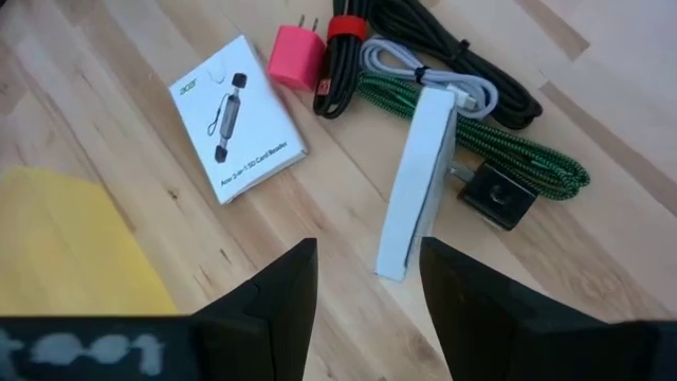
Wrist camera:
[request] quick one: does the pink plug move right or left to get to the white box at (418, 180)? Format: JSON
[reply] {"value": "right"}
[request] If I jog the gripper right, will it be heading toward the tiny black block at (496, 198)? Format: JSON
[reply] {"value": true}
[request] Up or down: which image direction moves the gripper away from the pink plug? Format: JSON
[reply] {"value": "down"}
[request] Should the white box at (418, 180) go down or up in the frame in order to reach the pink plug? Format: JSON
[reply] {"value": "up"}
